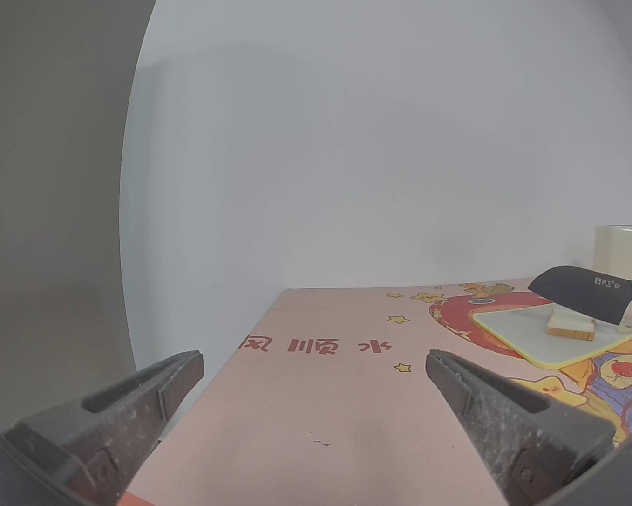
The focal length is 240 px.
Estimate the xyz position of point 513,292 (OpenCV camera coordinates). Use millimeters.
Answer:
(478, 101, 491)

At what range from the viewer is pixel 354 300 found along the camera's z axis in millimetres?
528

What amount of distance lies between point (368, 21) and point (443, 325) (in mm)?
875

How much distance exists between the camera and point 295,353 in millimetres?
298

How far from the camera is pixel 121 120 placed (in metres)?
0.413

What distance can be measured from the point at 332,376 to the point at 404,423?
0.095 m

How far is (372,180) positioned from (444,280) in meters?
0.339

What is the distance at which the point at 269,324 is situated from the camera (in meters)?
0.395

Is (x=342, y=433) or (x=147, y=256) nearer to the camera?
(x=342, y=433)

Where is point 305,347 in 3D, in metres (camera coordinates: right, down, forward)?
(-0.014, 0.127, 0.317)

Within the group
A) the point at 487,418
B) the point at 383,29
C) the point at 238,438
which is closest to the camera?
the point at 487,418

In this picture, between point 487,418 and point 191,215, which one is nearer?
point 487,418

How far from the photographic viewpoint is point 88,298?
0.364 meters

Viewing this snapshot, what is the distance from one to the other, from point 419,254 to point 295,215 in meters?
0.347

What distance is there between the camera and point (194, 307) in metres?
0.662

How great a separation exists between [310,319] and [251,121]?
21.65 inches

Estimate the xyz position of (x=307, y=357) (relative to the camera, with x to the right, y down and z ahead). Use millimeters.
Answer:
(-10, 129, 289)

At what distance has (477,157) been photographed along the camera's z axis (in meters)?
0.595

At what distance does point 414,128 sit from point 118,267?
0.829 m

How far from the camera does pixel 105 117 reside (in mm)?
365

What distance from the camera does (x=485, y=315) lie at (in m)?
0.370

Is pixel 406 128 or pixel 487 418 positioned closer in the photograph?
pixel 487 418

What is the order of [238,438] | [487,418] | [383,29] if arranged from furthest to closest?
[383,29] > [238,438] > [487,418]
